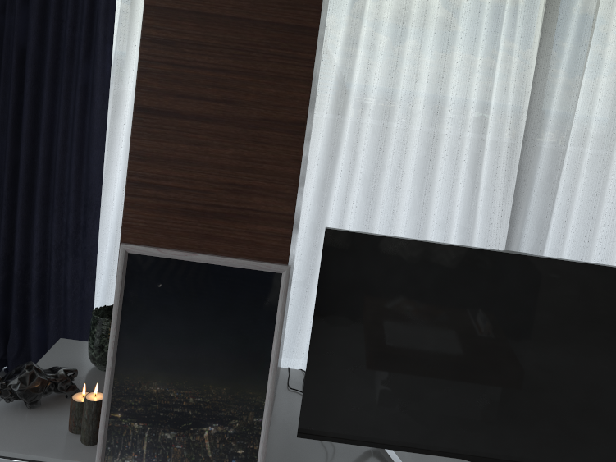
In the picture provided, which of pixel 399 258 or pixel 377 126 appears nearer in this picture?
pixel 399 258

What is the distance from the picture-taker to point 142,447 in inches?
89.8

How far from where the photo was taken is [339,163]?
3.62 meters

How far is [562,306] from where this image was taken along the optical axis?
91.1 inches

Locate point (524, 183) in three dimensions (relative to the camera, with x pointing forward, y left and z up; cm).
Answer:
(354, -107, 23)

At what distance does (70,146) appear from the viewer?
11.7ft

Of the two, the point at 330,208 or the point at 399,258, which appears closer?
the point at 399,258

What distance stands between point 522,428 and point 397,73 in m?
1.74

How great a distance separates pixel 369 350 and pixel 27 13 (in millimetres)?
2345

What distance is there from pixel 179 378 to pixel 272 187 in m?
0.64

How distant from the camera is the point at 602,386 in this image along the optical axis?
2.38m

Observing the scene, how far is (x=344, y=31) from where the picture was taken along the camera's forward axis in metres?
3.46

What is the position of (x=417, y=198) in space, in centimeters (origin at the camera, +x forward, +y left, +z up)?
(362, -55, 16)

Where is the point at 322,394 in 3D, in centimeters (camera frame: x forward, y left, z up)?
(242, -5, -52)

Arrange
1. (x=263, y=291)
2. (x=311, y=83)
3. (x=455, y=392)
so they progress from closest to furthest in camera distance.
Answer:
(x=311, y=83) → (x=263, y=291) → (x=455, y=392)

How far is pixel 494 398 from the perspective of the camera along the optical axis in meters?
2.40

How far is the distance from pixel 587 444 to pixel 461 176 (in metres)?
1.53

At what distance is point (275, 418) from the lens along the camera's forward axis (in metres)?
2.73

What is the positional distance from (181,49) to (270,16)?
0.88 feet

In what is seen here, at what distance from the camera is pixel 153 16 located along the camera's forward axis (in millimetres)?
1993

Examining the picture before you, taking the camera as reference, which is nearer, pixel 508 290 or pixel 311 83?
pixel 311 83

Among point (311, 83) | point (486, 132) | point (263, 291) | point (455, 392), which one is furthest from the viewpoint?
point (486, 132)

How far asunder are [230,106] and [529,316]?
3.76ft
